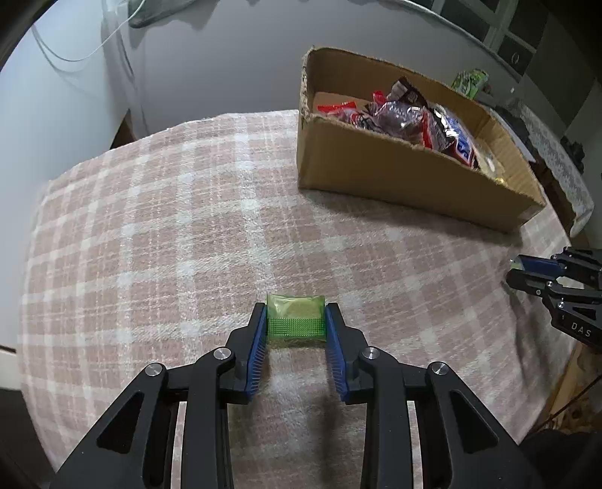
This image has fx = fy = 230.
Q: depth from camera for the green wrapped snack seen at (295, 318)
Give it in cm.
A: 12.4
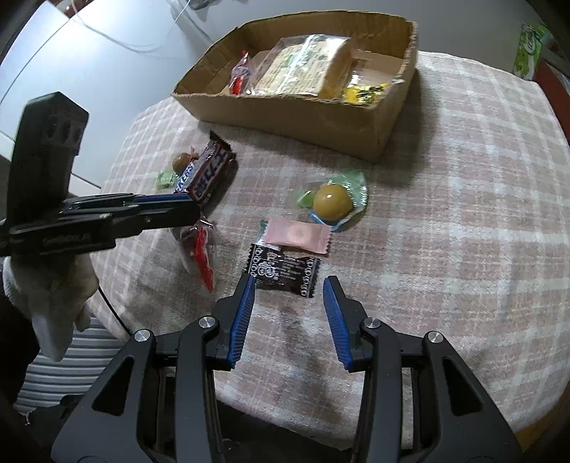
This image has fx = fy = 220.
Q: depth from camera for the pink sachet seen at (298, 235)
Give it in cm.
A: 15.7
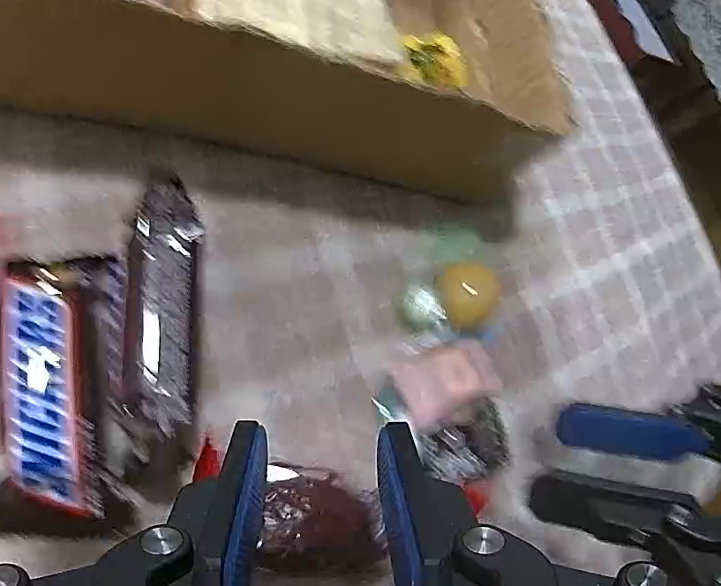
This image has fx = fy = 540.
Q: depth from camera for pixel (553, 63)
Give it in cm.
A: 20.6
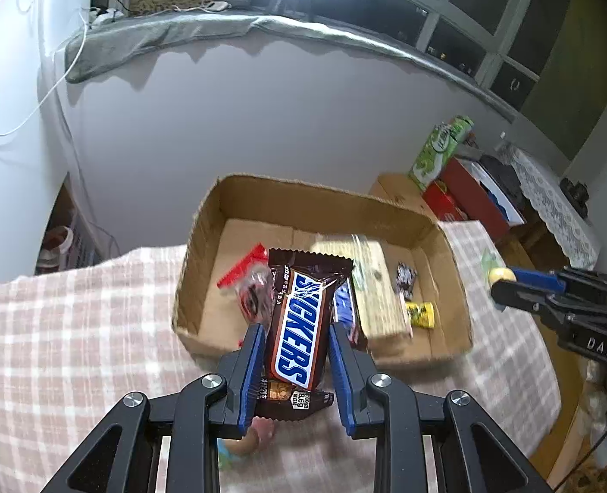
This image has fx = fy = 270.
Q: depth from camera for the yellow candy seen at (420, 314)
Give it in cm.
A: 26.4
